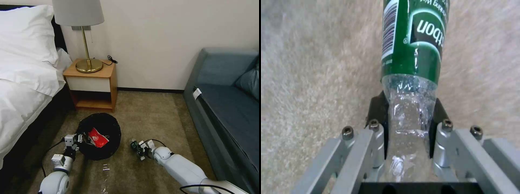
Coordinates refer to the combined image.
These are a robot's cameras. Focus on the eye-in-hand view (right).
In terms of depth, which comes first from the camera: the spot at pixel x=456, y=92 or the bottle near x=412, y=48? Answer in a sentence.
In the depth comparison of the spot at pixel x=456, y=92 and the bottle near x=412, y=48, the closer one is the bottle near x=412, y=48.
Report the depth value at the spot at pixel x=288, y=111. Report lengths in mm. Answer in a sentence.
Seen from the camera, the spot at pixel x=288, y=111 lies at a depth of 187 mm.
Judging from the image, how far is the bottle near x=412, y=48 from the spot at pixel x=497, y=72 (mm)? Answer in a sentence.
A straight line from the bottle near x=412, y=48 to the spot at pixel x=497, y=72 would be 159 mm long.
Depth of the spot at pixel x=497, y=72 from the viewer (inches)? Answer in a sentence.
The range from the camera to the spot at pixel x=497, y=72 is 7.1 in.
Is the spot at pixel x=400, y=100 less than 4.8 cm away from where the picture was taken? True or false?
false
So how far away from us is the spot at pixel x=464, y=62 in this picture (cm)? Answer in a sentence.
In camera coordinates, the spot at pixel x=464, y=62 has a depth of 18.7 cm.
